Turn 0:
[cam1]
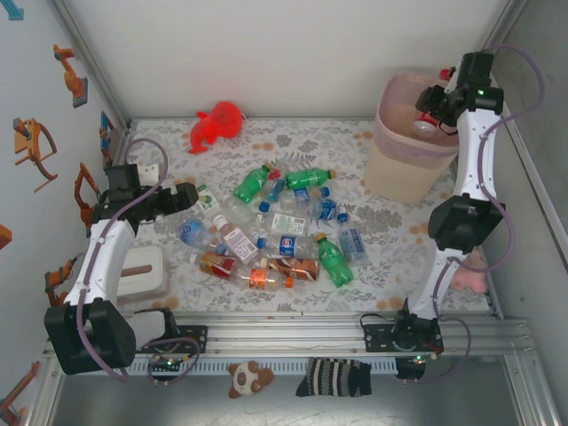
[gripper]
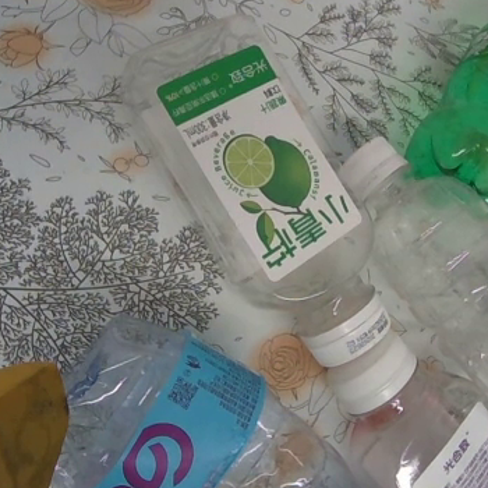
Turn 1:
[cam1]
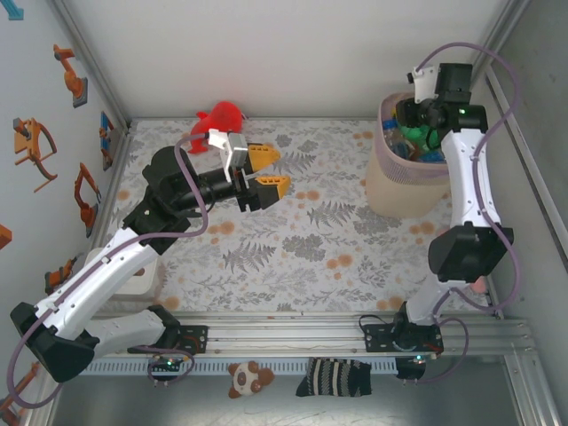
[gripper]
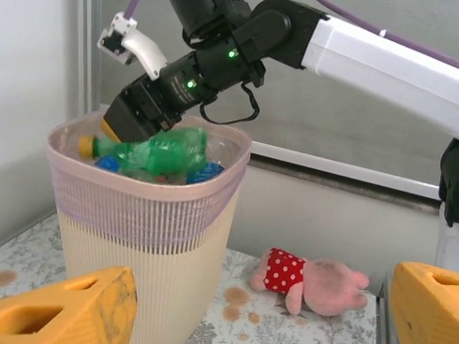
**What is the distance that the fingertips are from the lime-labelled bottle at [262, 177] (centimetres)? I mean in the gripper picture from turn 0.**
~14.7 centimeters.

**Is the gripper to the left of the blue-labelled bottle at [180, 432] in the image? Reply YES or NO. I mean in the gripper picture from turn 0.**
NO.

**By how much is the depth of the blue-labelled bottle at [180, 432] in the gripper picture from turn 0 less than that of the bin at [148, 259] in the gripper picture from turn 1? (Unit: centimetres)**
28.2 centimeters.

